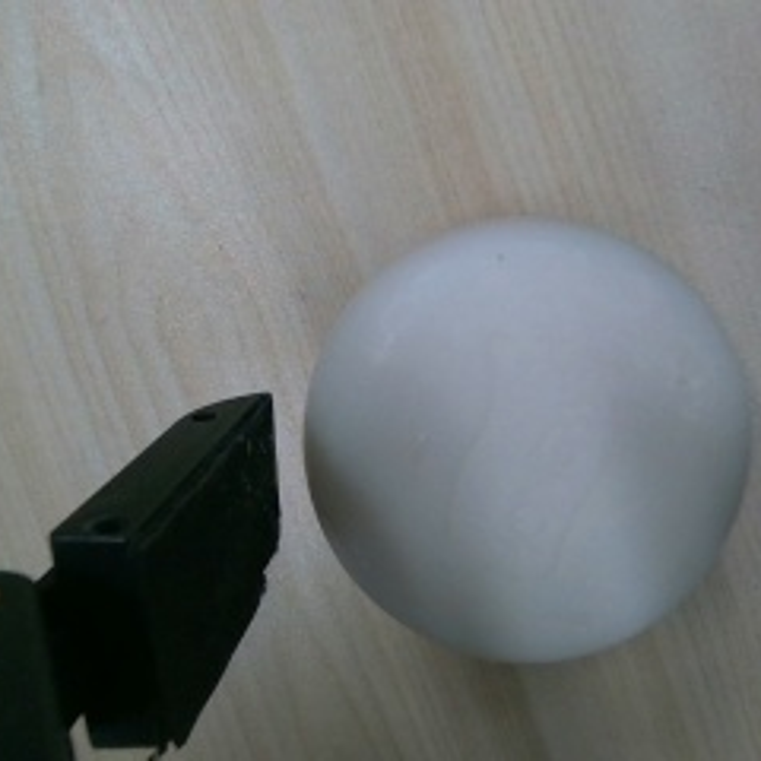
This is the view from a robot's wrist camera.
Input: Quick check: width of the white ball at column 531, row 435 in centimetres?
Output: 6.4 centimeters
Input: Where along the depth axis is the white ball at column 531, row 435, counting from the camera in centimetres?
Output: 9.6 centimeters
